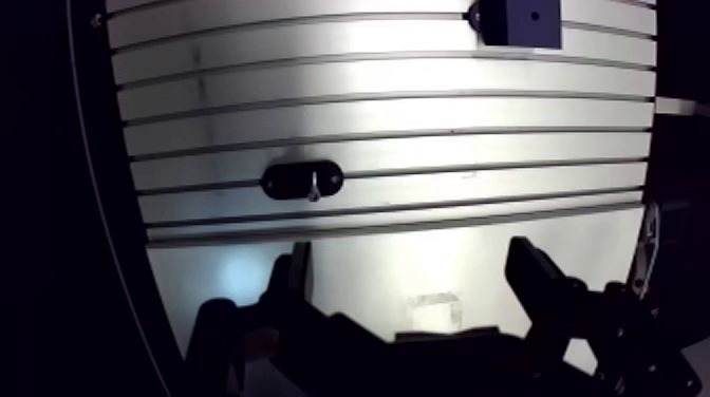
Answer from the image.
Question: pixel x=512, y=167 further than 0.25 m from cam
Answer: yep

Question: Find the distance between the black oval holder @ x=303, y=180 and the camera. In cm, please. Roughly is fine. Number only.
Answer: 50

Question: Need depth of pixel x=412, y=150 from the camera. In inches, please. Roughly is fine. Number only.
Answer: 20

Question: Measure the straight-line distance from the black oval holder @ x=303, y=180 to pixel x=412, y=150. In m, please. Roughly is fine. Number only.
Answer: 0.14

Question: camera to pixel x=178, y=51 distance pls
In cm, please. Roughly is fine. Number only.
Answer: 45

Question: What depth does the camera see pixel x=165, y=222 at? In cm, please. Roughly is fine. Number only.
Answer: 54

